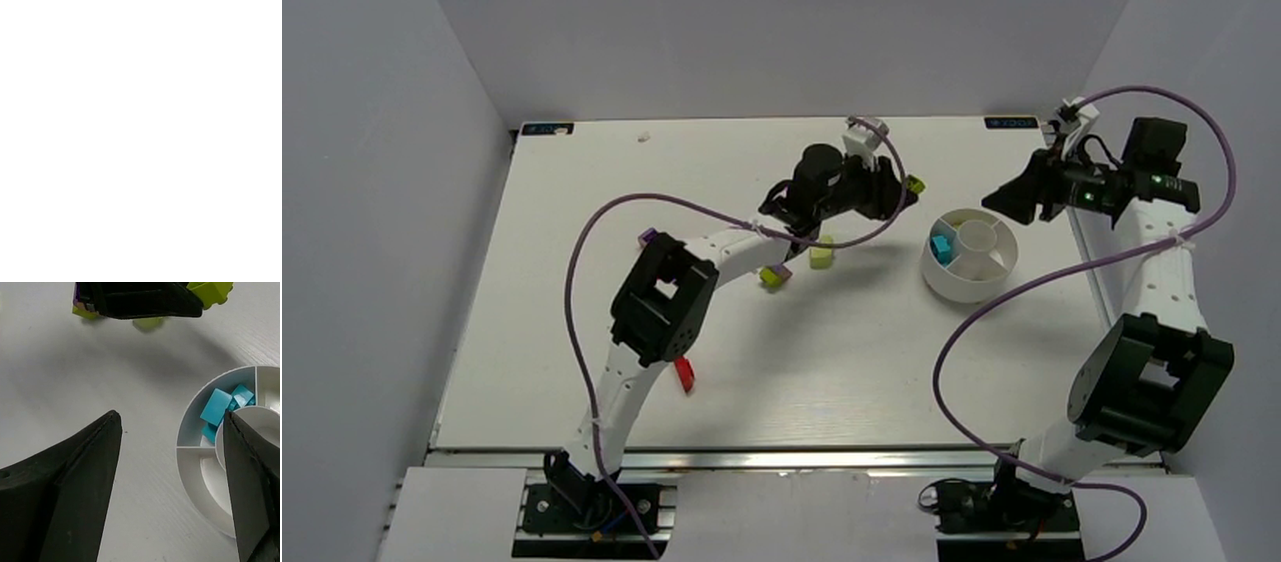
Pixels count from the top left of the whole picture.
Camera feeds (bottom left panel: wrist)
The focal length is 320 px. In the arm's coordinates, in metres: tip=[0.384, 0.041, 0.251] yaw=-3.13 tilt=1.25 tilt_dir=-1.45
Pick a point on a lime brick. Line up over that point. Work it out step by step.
Lime brick: at (212, 283)
Spot straight below the gripper: (243, 466)
Gap right in the picture ≈ 0.006 m, ignoring height (the point only appears left of the landing spot because of the viewpoint)
Gap up in the picture ≈ 0.121 m
Picture right, in the arm's axes = (cos(yaw), sin(yaw)) = (cos(-3.13), sin(-3.13)) = (-1.000, -0.012)
Picture up, in the arm's axes = (-sin(yaw), cos(yaw)) = (0.012, -1.000)
Move = gap right * picture right + gap up * picture up = 0.006 * (-1.000, -0.012) + 0.121 * (0.012, -1.000) = (-0.005, -0.121) m
Goal = tip + move = (0.384, 0.041) + (-0.005, -0.121) = (0.379, -0.080) m
Distance to move = sqrt((-0.005)^2 + (-0.121)^2) = 0.121 m
Lined up to begin with (within 0.02 m)? 0.121 >= 0.02, so no
